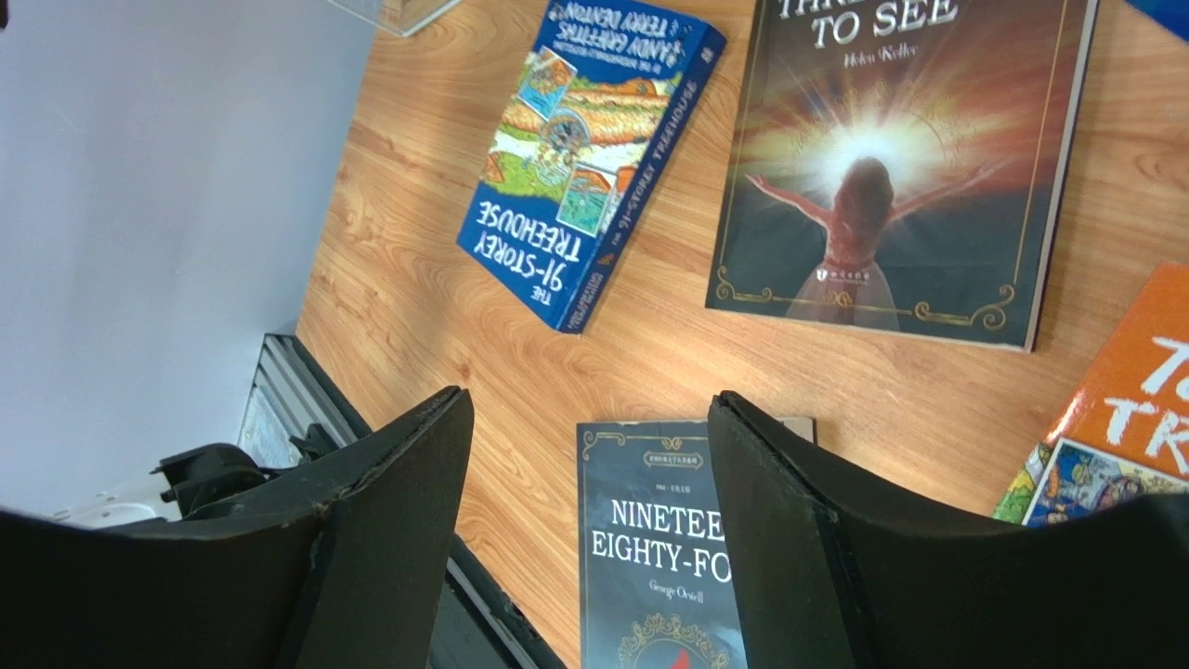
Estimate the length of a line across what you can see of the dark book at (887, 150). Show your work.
Real size ≈ 14.7 cm
Opposite edges: (737, 125), (1063, 181)
Apparent size = √((1063 - 737)² + (181 - 125)²) = 331 px
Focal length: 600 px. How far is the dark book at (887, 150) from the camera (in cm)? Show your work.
Depth = focal length · real size / apparent size = 600 · 14.7 / 331 = 26.6 cm
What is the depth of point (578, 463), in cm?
36.4
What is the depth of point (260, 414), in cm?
78.2
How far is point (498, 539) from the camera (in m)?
0.435
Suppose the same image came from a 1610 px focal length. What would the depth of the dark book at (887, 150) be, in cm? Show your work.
Depth = focal length · real size / apparent size = 1610 · 14.7 / 331 = 71.5 cm
